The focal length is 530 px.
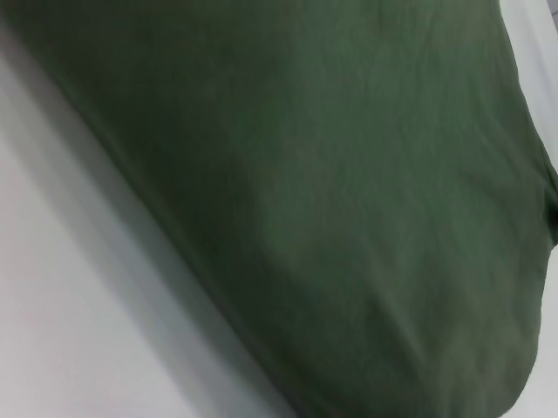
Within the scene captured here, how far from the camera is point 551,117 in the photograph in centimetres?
53.5

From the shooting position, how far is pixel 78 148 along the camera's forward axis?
0.486ft

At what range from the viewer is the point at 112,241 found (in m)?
0.149

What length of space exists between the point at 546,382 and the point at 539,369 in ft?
0.043

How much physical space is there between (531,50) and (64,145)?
525 millimetres

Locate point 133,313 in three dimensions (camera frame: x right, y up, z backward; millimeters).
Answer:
(-39, -28, -149)

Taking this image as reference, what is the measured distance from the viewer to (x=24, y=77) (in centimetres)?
14.2

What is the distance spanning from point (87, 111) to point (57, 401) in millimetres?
77

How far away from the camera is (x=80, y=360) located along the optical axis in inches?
5.31

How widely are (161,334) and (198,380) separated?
1.9cm

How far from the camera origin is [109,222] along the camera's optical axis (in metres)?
0.150

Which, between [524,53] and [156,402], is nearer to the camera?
[156,402]

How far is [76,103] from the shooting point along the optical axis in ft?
0.494

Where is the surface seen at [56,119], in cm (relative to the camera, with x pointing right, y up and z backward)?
(-5.9, 2.5, -14.6)

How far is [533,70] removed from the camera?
52.5 cm

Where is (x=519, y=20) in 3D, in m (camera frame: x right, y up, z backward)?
(0.244, 0.191, -0.531)

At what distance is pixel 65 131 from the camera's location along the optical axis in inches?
5.78

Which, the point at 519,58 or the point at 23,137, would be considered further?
the point at 519,58

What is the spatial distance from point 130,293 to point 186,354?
0.026 metres

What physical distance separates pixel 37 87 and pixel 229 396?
10.6 centimetres

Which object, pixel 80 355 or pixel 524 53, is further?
pixel 524 53
